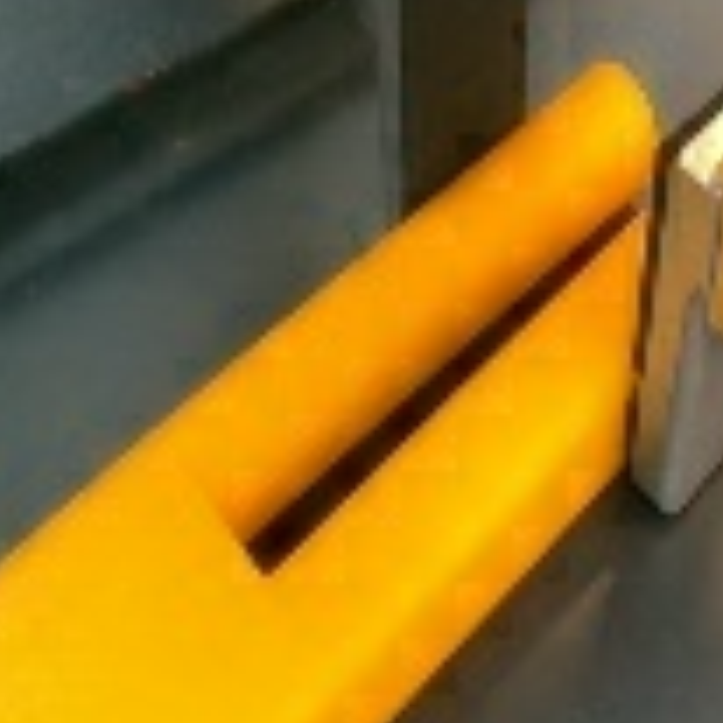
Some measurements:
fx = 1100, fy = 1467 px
Is the spot at pixel 438,10 at less than 3 inches from the camera?
No

Depth of the spot at pixel 368,221 from the viewer? (in inches) Write numbers in words.
Seven inches

Distance of the spot at pixel 186,228 from camera < 3 inches?
No

Need depth of the spot at pixel 417,389 from the camera. (in inches) Write numbers in words.
Six inches

Tell me the distance from the camera to the spot at pixel 607,157. (in inches) Write numbers in words.
Six inches

how far away is the spot at pixel 333,536 from the camera in this shot
(in inches) Write numbers in words.
Five inches

